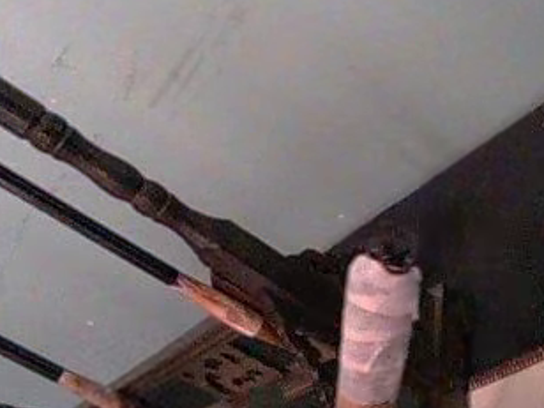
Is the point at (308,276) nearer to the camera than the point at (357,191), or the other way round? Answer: point at (308,276)
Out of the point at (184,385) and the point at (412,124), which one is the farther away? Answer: point at (412,124)
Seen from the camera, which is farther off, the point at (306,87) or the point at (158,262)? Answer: point at (306,87)
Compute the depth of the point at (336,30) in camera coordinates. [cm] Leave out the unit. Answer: 36.8
